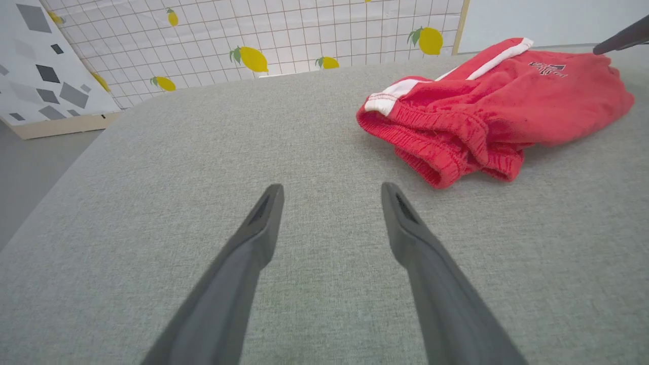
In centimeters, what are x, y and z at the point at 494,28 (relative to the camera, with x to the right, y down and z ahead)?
(67.1, -56.9, 94.6)

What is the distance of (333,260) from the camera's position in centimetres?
16.3

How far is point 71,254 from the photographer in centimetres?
19.2

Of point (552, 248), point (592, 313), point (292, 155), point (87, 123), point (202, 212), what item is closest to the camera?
point (592, 313)

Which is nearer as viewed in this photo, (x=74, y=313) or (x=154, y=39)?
(x=74, y=313)

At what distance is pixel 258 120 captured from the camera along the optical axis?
0.281 metres

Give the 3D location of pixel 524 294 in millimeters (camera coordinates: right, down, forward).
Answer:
(115, 70, 137)

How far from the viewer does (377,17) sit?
75.1 centimetres

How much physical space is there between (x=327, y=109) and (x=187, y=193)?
0.166 m

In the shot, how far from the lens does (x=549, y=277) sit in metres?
0.140

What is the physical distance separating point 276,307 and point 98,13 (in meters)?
1.029

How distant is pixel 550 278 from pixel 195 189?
26.6 cm

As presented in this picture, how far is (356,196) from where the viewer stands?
19.2cm

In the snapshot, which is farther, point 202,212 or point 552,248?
point 202,212

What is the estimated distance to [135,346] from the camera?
0.469 ft

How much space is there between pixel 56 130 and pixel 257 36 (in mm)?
1022

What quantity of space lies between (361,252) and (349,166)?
0.254 ft

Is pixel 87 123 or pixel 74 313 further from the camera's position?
pixel 87 123

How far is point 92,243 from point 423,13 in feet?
3.023

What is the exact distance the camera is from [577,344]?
11.9 cm

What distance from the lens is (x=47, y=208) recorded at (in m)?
0.241

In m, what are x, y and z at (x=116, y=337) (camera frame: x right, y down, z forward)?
(-0.130, 0.104, 0.147)

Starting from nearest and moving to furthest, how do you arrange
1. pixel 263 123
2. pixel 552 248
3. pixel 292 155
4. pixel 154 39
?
pixel 552 248
pixel 292 155
pixel 263 123
pixel 154 39
